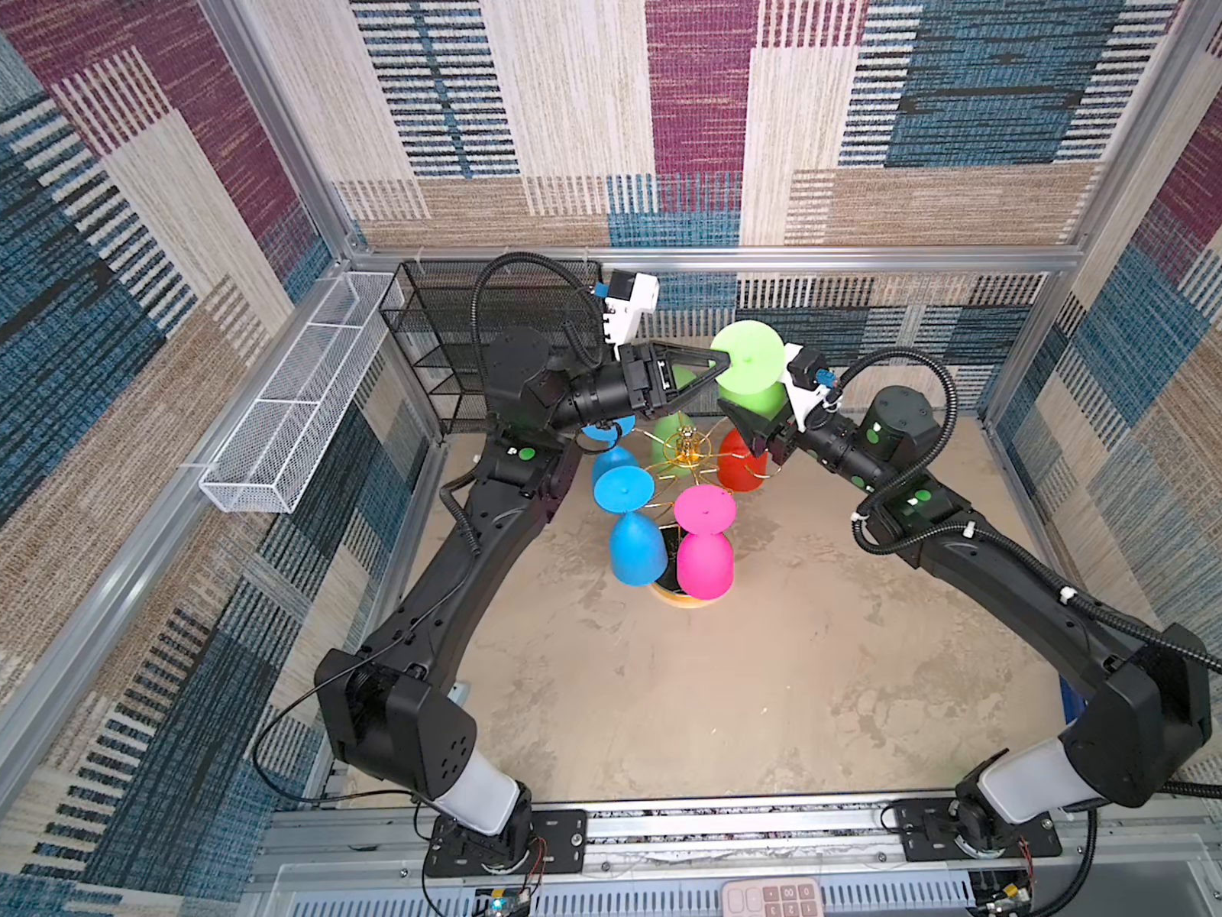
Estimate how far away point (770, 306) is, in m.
1.068
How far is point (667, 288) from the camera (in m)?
1.034
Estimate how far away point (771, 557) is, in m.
1.023
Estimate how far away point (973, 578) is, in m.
0.532
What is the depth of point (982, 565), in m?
0.520
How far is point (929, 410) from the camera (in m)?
0.552
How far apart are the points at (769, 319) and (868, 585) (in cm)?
51.4
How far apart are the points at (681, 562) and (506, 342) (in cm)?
40.4
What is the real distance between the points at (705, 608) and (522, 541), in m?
0.488
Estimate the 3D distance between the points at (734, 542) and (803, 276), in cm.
48.4
